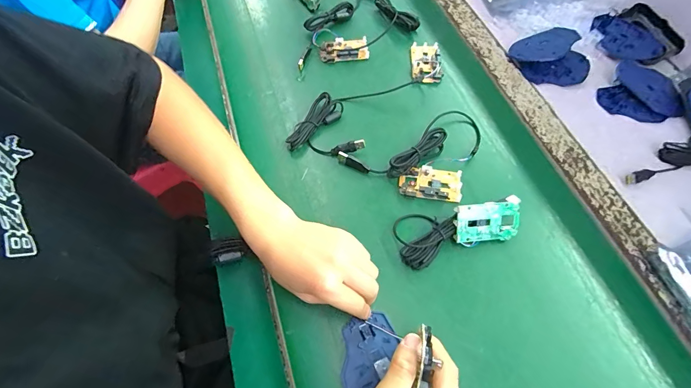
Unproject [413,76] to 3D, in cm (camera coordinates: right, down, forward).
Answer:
(11.0, -19.1, 54.5)

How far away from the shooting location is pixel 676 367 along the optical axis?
355mm

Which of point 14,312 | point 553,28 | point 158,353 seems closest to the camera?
point 14,312

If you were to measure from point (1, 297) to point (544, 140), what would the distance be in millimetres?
588

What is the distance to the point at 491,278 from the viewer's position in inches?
15.44

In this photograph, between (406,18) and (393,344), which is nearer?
(393,344)

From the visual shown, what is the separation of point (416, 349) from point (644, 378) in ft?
0.850

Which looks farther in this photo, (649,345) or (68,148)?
(649,345)

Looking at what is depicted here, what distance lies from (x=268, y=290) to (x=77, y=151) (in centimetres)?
22.7

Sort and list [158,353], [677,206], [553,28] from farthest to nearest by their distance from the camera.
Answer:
1. [553,28]
2. [677,206]
3. [158,353]

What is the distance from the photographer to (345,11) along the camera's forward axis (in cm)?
59.1

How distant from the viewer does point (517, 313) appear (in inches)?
14.73

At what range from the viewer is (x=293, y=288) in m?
0.329

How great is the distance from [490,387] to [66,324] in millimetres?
378

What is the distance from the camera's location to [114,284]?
307 mm

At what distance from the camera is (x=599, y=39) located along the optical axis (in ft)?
1.892

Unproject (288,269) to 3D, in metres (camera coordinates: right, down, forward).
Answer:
(-0.056, 0.073, 0.321)

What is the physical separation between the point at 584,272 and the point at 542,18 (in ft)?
1.484

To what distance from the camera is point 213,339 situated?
1.420 feet

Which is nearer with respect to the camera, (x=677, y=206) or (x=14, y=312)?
(x=14, y=312)

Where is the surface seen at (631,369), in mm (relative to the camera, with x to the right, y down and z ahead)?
(295, 182, 349)

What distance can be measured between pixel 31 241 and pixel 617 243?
22.85 inches

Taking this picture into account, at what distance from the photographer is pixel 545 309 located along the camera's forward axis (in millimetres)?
376
